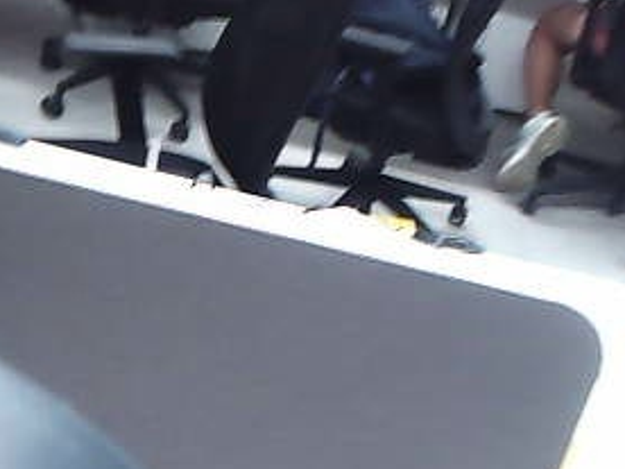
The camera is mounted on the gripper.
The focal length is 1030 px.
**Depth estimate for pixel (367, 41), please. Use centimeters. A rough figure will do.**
256

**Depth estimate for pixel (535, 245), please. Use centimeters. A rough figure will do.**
319

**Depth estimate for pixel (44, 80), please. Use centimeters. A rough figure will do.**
338

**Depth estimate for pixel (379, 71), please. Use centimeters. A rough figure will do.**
263

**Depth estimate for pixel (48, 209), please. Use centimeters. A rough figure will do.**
49

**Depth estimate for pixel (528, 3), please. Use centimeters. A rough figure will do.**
356

